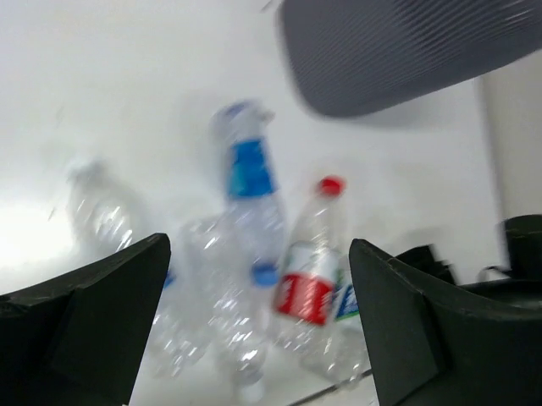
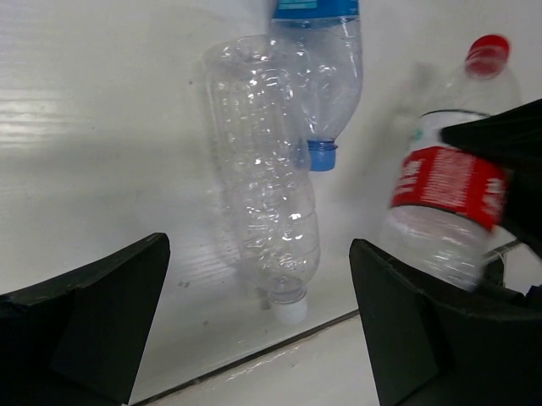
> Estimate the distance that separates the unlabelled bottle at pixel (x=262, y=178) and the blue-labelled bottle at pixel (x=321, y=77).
8.9 centimeters.
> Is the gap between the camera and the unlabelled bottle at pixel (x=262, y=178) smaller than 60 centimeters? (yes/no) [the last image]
Yes.
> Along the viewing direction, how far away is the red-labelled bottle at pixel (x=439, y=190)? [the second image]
22.4 centimeters.
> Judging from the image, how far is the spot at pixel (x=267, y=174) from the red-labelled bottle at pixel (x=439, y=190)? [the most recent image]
12.3 centimeters.
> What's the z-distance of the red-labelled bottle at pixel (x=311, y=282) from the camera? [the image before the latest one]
39.1 centimeters.
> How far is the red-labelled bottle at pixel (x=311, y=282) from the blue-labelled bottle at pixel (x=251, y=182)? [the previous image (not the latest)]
13.8 centimeters.
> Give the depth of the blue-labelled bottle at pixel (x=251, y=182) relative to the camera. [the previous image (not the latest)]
36.2 centimeters.
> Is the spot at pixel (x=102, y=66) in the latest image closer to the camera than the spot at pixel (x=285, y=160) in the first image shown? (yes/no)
Yes.
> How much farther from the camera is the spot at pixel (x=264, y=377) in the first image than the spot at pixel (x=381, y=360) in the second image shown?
30.4 centimeters.
